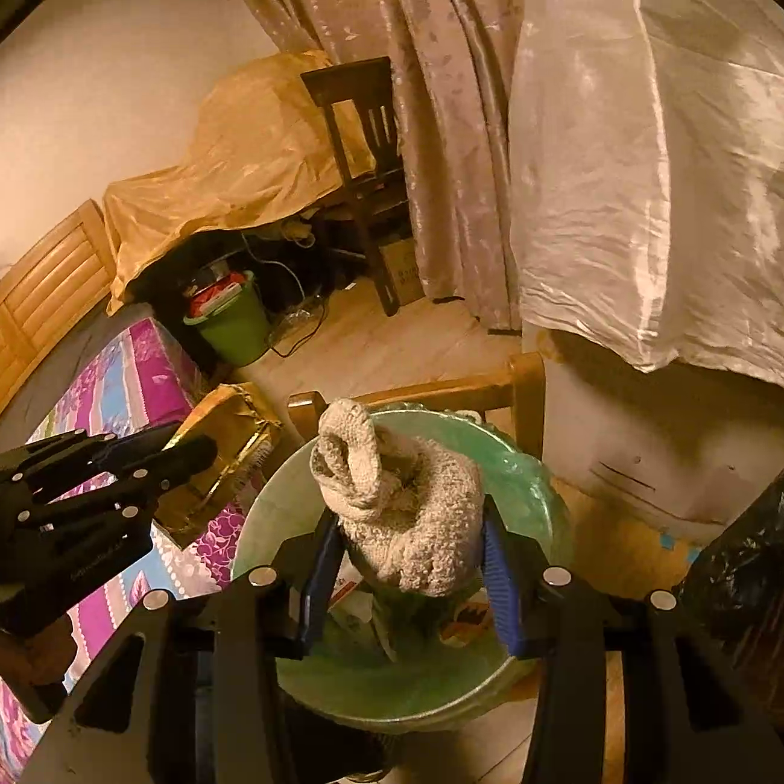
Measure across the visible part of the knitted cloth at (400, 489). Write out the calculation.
True span ~ 4.6 cm
Edges: (360, 570), (425, 439)
Span in the image = sqrt((425 - 360)**2 + (570 - 439)**2) = 146 px
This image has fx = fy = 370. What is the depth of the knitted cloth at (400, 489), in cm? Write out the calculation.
Distance = focal length * true span / span in the image = 370 * 4.6 / 146 = 11.7 cm
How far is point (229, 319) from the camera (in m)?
1.288
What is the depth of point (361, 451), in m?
0.101
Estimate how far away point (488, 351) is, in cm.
116.6
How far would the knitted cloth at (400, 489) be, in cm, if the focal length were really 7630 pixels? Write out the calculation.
Distance = focal length * true span / span in the image = 7630 * 4.6 / 146 = 240.4 cm
